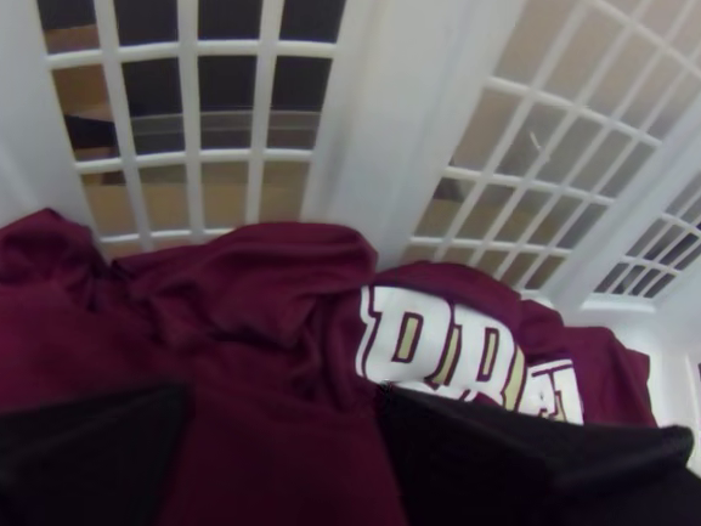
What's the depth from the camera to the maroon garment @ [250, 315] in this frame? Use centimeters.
15.0
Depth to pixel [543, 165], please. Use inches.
5.9
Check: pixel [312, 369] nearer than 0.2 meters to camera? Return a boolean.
true
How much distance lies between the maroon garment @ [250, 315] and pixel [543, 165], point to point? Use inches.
5.0
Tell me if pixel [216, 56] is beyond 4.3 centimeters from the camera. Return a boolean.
true
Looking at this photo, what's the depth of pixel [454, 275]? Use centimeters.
19.1
